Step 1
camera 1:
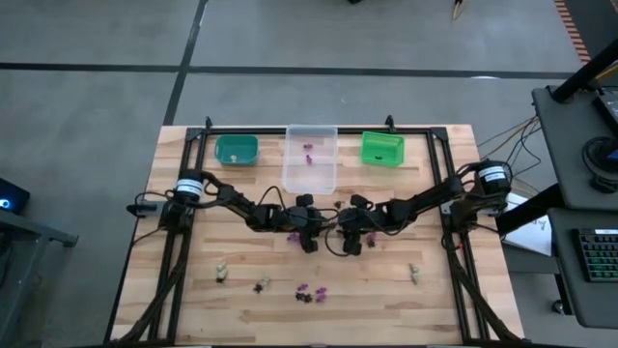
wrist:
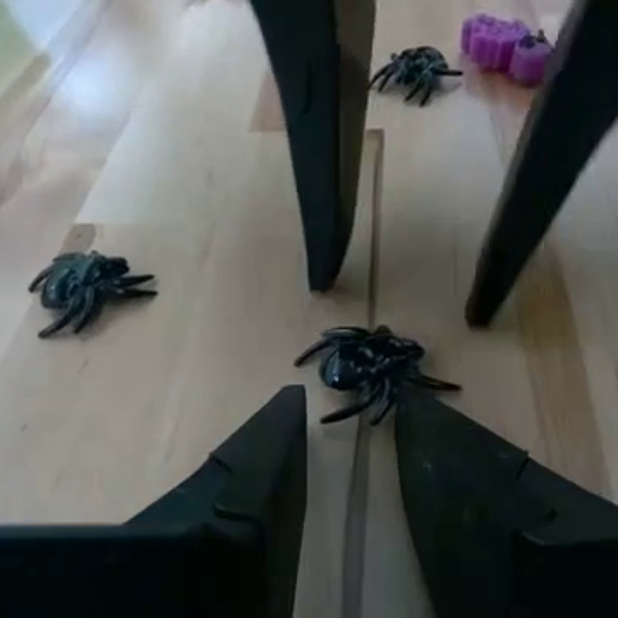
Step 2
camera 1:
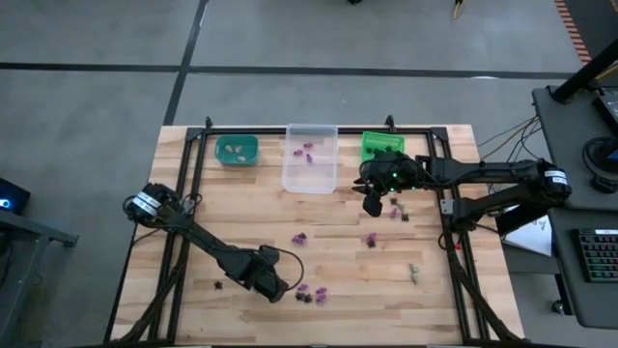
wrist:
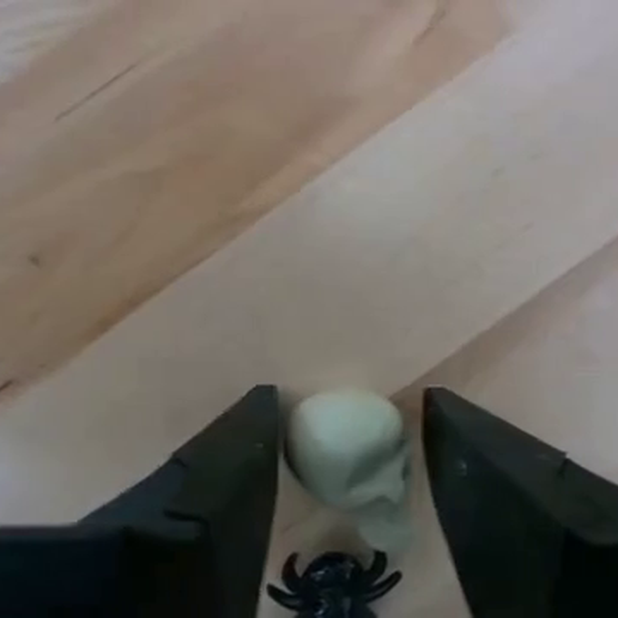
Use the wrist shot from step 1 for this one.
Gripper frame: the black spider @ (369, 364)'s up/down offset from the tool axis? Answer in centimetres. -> Up by 0.6 centimetres
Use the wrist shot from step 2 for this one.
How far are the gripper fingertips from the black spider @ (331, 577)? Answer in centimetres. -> 3.6 centimetres
